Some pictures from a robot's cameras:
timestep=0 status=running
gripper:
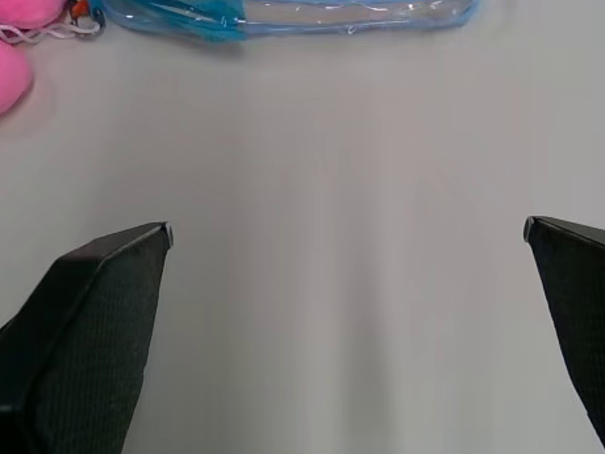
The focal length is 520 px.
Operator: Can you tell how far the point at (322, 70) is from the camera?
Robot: 24.3cm
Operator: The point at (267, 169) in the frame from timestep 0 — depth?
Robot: 22.6cm
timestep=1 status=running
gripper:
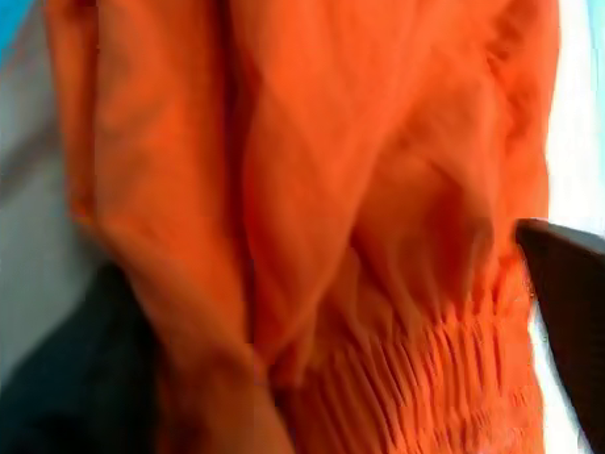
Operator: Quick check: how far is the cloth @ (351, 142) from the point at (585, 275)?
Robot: 4.1cm
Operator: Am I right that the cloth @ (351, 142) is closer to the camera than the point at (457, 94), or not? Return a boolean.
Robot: true
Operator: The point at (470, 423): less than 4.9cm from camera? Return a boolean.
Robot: false
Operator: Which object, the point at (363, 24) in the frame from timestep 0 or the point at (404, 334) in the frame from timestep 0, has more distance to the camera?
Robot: the point at (363, 24) in the frame from timestep 0
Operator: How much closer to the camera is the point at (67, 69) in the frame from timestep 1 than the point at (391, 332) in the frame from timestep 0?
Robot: 13.1cm
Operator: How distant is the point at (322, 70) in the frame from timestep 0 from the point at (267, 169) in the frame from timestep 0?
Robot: 5.7cm
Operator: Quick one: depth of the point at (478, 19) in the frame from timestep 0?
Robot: 25.8cm
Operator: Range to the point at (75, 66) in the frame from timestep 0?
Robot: 24.0cm
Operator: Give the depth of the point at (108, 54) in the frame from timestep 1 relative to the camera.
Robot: 6.9cm
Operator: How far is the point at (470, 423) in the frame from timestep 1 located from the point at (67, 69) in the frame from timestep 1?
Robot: 8.8cm
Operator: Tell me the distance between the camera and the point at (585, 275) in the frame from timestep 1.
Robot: 7.7cm
